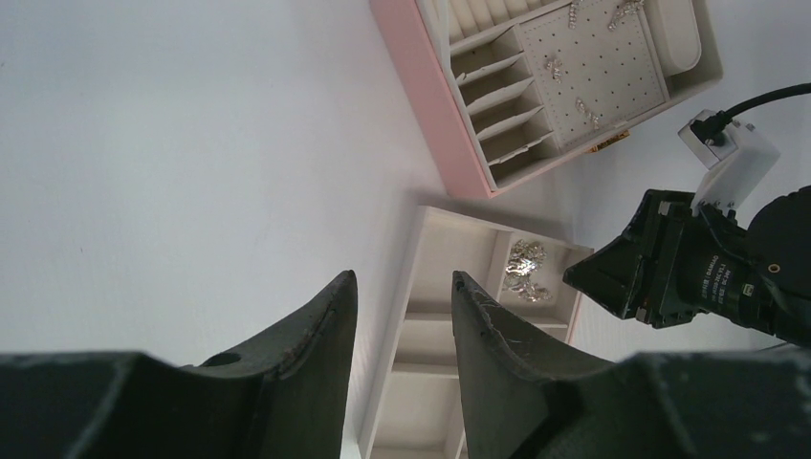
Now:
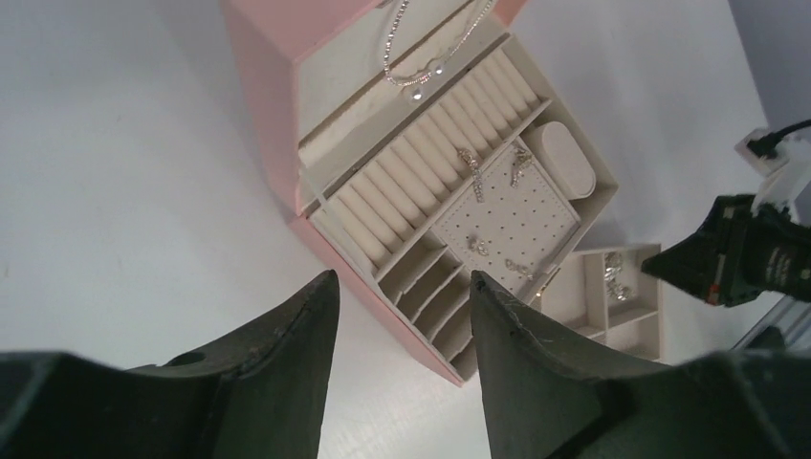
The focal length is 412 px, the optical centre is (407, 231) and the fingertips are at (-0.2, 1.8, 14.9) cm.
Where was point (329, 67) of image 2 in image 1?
out of view
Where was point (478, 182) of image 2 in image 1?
[575, 6]
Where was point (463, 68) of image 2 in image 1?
out of view
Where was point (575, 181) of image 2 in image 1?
[678, 48]
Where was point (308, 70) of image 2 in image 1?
out of view
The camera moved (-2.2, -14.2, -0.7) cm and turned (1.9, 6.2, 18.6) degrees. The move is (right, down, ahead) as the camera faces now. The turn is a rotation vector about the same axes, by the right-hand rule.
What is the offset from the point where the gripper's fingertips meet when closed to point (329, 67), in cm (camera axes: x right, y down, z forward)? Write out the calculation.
In image 1: out of view, so can't triangulate
Depth ≈ 17.1 cm
Right of the camera = (x - centre x) × depth / focal length = (329 - 407) × 17.1 / 412 = -3.2 cm
Down from the camera = (y - centre y) × depth / focal length = (67 - 231) × 17.1 / 412 = -6.8 cm
From the fingertips = (right, down, depth) - fingertips = (-3.2, -6.8, 17.1) - (-0.2, 1.8, 14.9) = (-3.0, -8.6, 2.2) cm
Between the fingers? no
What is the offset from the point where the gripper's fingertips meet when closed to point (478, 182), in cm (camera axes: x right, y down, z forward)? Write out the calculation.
In image 1: (575, 6)
Lens distortion: small
Corrected for the turn = (575, 6) rotated by (-1.9, -6.2, -18.6) degrees = (450, -4)
Disparity in y = -4 - 182 = -186 px
Pixels from centre = -4 - 231 = -235 px
Depth = (focal length × move down - pixels from centre × move ahead) / disparity = (412 × (-14.2) - (-235) × (-0.7)) / (-186) = (-5850.4 - 164.5) / (-186) = -6014.9 / (-186) = 32.3 cm
Right of the camera = (x - centre x) × depth / focal length = (478 - 407) × 32.3 / 412 = 5.6 cm
Down from the camera = (y - centre y) × depth / focal length = (182 - 231) × 32.3 / 412 = -3.8 cm
From the fingertips = (right, down, depth) - fingertips = (5.6, -3.8, 32.3) - (-0.2, 1.8, 14.9) = (5.8, -5.6, 17.4) cm
Between the fingers? no
